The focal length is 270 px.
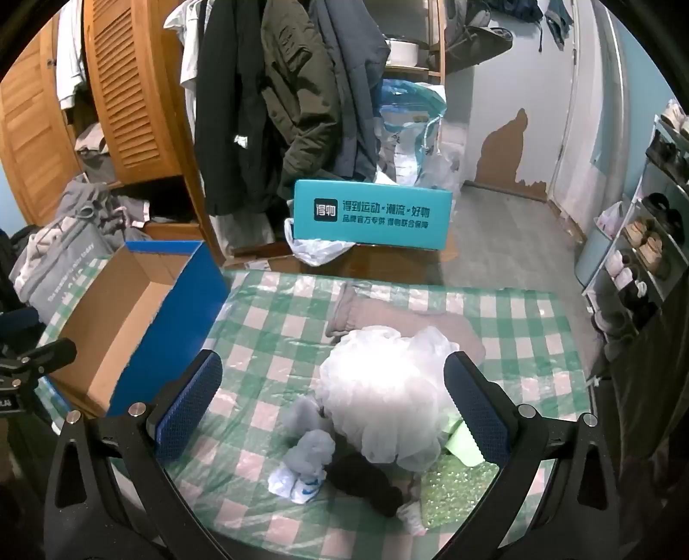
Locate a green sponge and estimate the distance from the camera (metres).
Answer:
(457,483), 0.183 metres

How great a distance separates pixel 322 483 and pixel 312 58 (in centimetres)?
66.1

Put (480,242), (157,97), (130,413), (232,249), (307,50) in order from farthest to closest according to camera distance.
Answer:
1. (480,242)
2. (232,249)
3. (157,97)
4. (307,50)
5. (130,413)

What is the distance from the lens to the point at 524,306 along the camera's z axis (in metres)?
0.36

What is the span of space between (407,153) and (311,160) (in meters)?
0.21

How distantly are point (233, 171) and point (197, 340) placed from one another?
1.498 ft

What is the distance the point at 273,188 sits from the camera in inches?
25.19

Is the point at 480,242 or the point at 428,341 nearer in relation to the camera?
the point at 428,341

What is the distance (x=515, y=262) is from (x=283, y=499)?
1175 millimetres

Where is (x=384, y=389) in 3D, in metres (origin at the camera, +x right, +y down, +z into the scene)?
(0.043, 0.094, 0.211)

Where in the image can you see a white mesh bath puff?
(388, 388)

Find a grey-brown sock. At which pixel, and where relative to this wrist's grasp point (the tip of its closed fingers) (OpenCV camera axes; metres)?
[366,315], offset (0.037, 0.005, 0.171)

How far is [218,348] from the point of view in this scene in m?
0.34

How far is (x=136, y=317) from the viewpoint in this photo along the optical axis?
0.40 m

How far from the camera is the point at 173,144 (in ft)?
2.10

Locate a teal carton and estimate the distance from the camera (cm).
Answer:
(370, 216), 55.0 cm

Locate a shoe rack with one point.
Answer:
(646, 241)

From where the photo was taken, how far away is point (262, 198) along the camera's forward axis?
0.64 metres

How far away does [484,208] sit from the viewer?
4.177 ft

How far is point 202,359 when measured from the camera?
0.290 ft

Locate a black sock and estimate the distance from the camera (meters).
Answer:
(366, 478), 0.213 meters

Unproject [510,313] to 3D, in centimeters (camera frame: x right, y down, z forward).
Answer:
(28.7, 5.6, 36.0)

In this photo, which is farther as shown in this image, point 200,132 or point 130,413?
point 200,132
